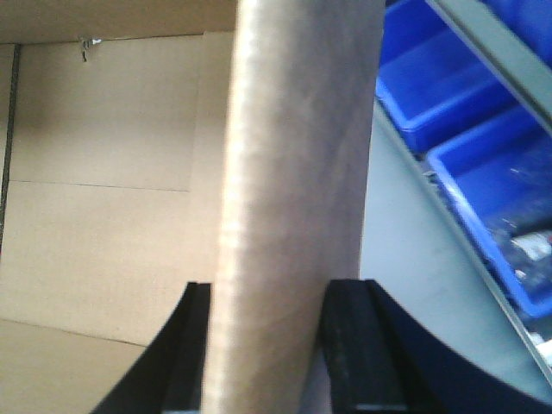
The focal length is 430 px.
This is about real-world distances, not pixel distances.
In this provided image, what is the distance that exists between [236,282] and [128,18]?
1.037ft

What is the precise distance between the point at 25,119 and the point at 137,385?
0.398 meters

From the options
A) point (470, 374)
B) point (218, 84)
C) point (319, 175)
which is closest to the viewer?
point (470, 374)

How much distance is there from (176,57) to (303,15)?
0.290m

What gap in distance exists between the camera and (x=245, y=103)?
0.078 metres

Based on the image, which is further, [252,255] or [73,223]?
[73,223]

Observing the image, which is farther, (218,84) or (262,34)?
(218,84)

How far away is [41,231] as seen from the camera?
378mm

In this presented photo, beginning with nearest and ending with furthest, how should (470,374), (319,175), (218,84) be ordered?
1. (470,374)
2. (319,175)
3. (218,84)

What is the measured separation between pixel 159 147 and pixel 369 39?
240 mm

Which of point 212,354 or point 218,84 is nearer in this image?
point 212,354

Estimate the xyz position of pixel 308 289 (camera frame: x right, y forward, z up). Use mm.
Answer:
(7, 94, -21)

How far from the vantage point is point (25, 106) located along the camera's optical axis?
1.307 feet

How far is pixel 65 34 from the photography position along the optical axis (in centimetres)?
37.2

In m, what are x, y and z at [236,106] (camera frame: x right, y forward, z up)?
(-0.007, 0.078, 0.016)

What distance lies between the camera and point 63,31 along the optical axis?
365mm

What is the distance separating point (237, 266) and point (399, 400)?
35 mm

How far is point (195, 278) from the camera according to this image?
1.080ft

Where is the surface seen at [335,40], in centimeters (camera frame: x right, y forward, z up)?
(1.5, 10.8, 3.8)

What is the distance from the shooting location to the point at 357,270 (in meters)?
0.172

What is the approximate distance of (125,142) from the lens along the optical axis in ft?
1.188

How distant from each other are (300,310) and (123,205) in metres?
0.296

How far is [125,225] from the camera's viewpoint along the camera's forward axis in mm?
354
